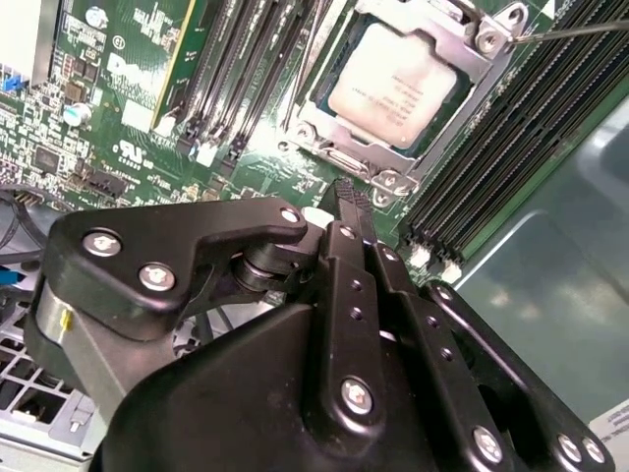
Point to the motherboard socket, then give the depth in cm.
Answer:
[462,44], 15.1 cm

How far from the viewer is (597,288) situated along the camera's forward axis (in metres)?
0.143

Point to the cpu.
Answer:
(399, 85)

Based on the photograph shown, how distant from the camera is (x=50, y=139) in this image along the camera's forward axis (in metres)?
0.190

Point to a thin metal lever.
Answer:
(576, 30)

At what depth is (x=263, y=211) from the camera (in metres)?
0.109

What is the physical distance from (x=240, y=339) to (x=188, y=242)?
2.5 cm

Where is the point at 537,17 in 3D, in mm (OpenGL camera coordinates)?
(89, 86, -152)

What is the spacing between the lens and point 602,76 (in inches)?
6.35

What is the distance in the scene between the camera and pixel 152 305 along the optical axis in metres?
0.066

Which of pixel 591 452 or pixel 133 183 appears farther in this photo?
pixel 133 183

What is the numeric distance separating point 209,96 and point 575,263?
0.169 metres

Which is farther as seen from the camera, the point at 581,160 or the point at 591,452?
the point at 581,160

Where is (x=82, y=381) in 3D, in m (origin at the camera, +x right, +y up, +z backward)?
(-0.042, -0.027, -0.070)

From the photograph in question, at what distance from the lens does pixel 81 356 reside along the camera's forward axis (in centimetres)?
6.9

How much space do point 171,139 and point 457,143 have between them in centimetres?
13.6

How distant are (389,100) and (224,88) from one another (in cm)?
7.2

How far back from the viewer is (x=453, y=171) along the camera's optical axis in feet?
0.612

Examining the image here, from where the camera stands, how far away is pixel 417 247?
0.198 meters

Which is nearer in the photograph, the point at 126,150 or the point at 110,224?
the point at 110,224
